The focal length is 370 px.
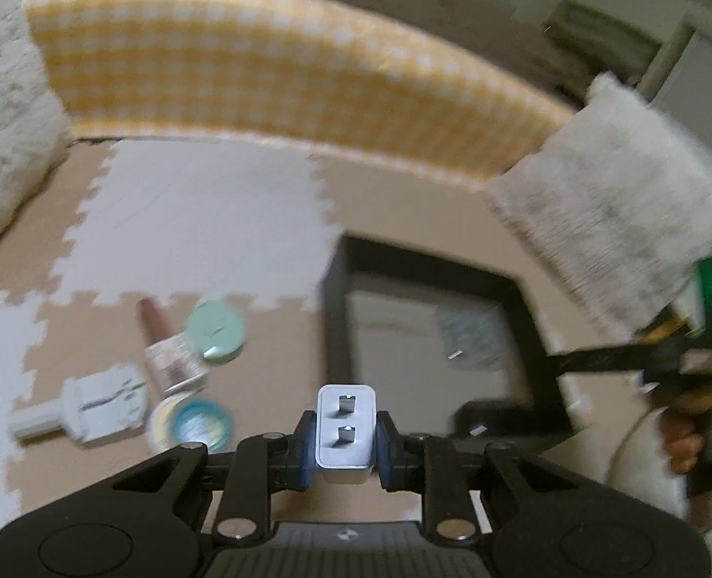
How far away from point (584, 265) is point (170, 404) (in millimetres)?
573

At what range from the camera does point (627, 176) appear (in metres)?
0.443

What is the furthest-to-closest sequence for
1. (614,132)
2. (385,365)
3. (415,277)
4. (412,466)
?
(614,132) > (415,277) > (385,365) > (412,466)

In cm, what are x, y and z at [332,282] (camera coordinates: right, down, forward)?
(-1.9, -0.6, 30.4)

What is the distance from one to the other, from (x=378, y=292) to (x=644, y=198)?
448 mm

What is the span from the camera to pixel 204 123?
459mm

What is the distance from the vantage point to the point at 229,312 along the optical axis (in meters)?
0.282

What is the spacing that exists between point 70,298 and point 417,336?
31.8 cm

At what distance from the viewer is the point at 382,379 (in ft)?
0.988

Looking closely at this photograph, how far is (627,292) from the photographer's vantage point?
471 mm

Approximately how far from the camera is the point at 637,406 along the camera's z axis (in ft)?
1.386

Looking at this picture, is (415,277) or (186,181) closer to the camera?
(415,277)

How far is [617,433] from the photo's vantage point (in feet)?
1.207

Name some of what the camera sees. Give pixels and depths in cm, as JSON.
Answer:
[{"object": "green disc", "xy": [214, 333], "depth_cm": 26.5}, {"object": "white plug", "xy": [346, 436], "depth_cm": 12.4}, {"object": "mat", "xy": [208, 215], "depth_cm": 37.0}, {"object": "teal tin", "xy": [198, 425], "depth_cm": 19.9}, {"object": "tube", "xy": [168, 351], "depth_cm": 23.2}, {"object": "black box", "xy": [335, 319], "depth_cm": 27.5}]

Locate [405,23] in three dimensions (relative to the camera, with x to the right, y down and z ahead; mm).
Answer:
(207, -1110, 1239)

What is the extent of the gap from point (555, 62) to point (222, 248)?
2.034 meters

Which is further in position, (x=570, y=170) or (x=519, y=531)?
(x=570, y=170)

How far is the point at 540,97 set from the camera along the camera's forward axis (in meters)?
0.511
